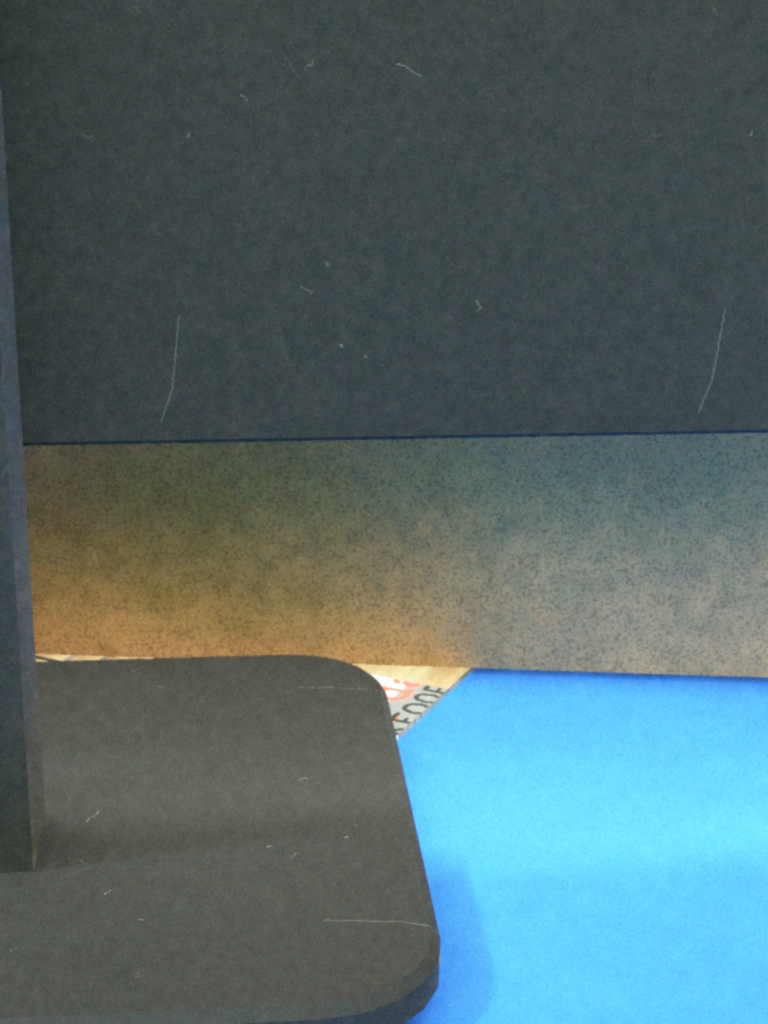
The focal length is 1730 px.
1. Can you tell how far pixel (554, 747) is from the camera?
around 44.8 cm
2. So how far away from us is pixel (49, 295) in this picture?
around 35.3 cm
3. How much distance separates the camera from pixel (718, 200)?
around 35.9 cm
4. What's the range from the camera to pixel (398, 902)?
around 35.3 cm
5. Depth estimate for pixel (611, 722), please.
around 46.3 cm
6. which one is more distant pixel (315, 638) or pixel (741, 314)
pixel (315, 638)
